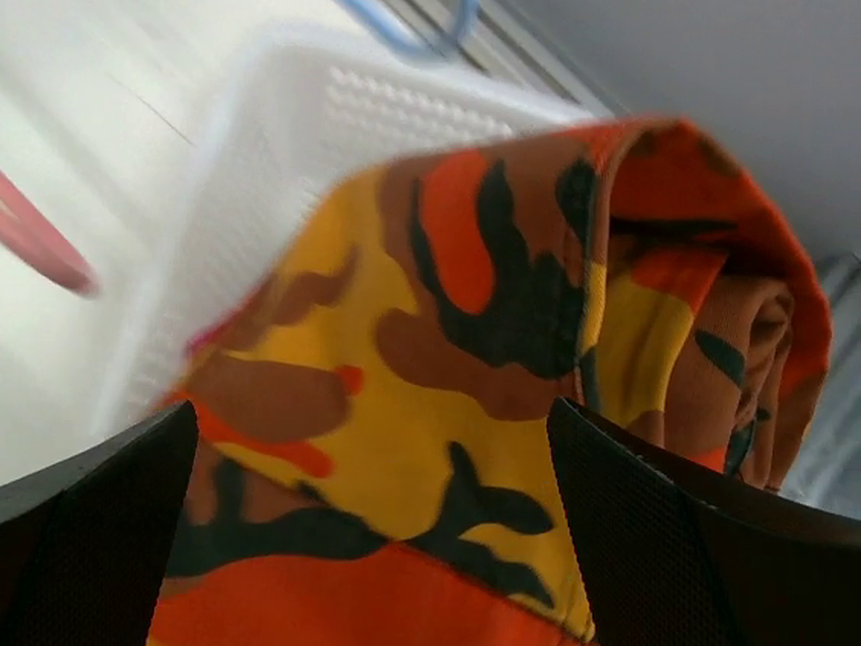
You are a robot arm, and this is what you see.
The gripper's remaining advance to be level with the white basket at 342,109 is 0.257 m.
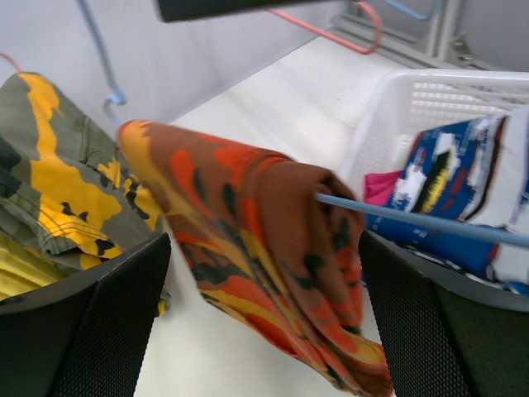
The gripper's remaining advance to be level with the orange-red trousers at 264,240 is 0.010 m.
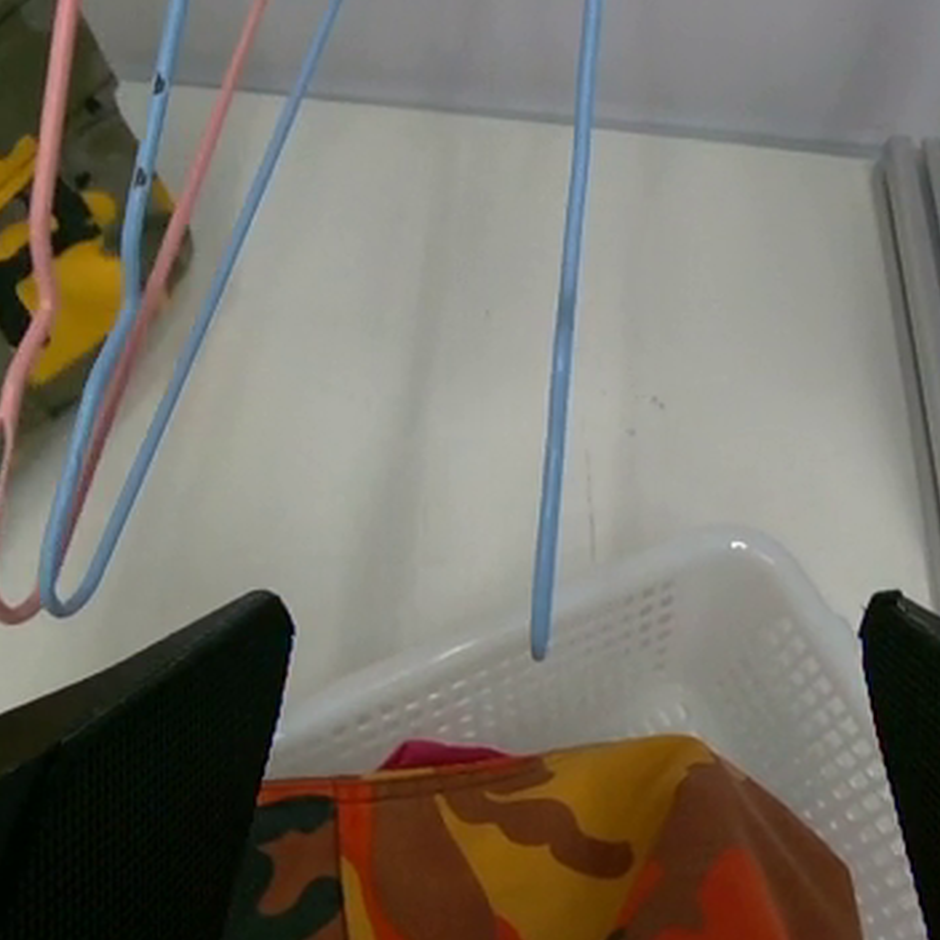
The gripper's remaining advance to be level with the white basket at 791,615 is 0.170 m.
